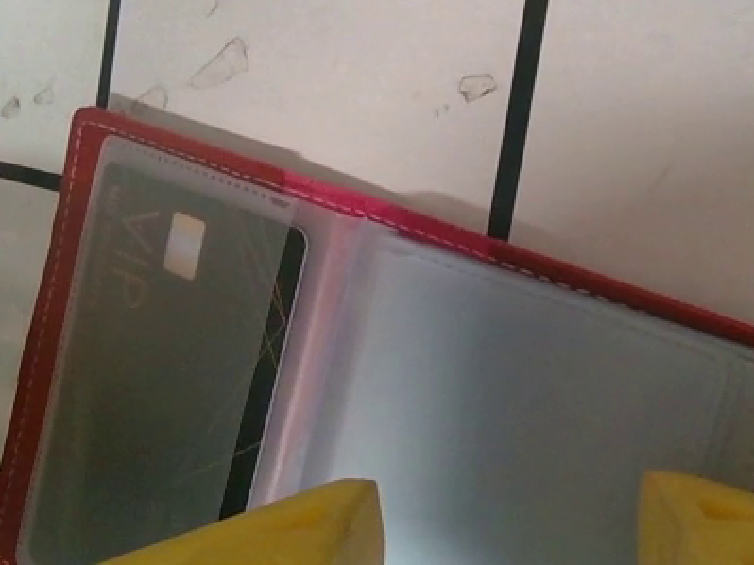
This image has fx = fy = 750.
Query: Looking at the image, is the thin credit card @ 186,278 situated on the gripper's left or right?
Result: left
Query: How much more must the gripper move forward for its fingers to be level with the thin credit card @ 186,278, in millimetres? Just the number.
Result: 50
